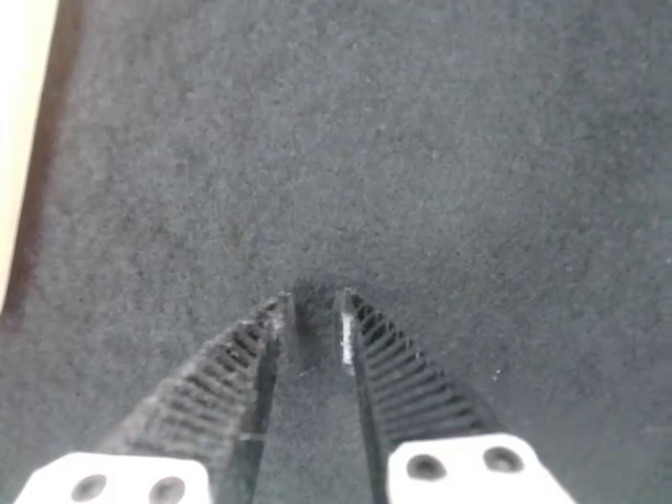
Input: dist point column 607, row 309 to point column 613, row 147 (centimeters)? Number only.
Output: 4.4
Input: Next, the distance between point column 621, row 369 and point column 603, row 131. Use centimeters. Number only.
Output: 6.8
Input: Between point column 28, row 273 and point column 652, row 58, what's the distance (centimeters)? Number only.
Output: 16.6
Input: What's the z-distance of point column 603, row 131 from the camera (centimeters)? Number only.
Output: 12.4
